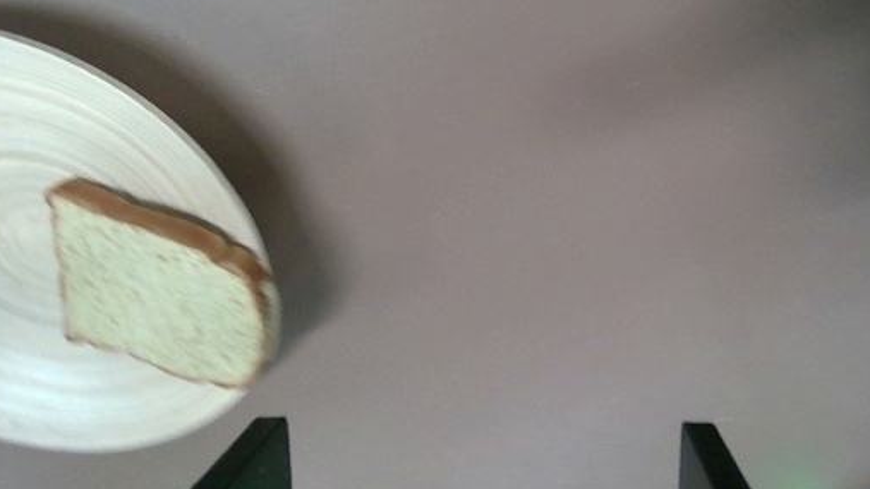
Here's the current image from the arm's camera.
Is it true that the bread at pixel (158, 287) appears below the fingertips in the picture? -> No.
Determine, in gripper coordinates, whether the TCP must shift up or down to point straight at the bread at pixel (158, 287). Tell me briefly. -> Go down.
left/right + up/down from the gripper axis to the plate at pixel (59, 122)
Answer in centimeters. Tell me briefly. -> You'd move 25.1 cm to the left and 7.6 cm up.
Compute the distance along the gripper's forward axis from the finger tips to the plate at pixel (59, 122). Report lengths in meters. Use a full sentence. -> Only counting the approach direction, the plate at pixel (59, 122) is forward of the fingertip plane by 0.214 m.
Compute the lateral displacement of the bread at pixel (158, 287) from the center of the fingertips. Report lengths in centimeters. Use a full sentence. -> The lateral offset of the bread at pixel (158, 287) from the gripper fingertips is 21.7 cm to the left.
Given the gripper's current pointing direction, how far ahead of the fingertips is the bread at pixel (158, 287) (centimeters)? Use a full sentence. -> The forward offset of the bread at pixel (158, 287) from the gripper's fingertips along the tool axis is 24.0 cm.
